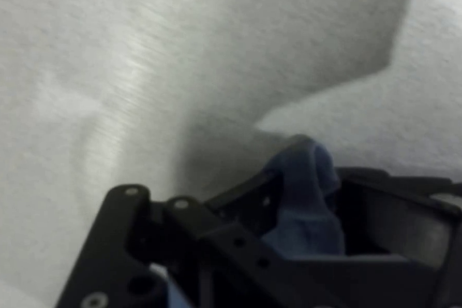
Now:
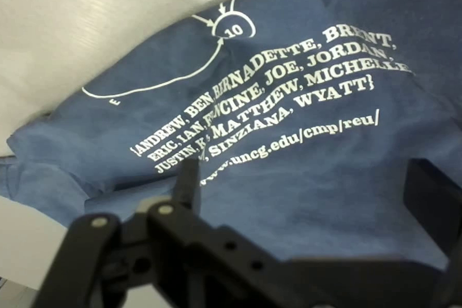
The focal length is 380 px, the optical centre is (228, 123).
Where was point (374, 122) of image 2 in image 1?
out of view
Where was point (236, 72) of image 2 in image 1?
out of view
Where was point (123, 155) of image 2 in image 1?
out of view
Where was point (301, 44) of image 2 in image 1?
out of view
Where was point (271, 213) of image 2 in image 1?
out of view
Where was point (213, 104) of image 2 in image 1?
out of view
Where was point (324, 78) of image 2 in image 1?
out of view
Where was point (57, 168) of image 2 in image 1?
out of view
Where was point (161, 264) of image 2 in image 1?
on the gripper
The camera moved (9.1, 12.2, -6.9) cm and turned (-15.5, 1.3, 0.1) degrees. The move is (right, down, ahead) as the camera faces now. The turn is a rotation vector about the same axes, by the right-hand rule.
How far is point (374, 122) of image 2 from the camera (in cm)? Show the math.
Same point in image 1: out of view, so can't triangulate
Estimated depth ≈ 28.0 cm
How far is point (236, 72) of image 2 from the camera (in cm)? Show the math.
Same point in image 1: out of view, so can't triangulate
Estimated depth ≈ 27.0 cm
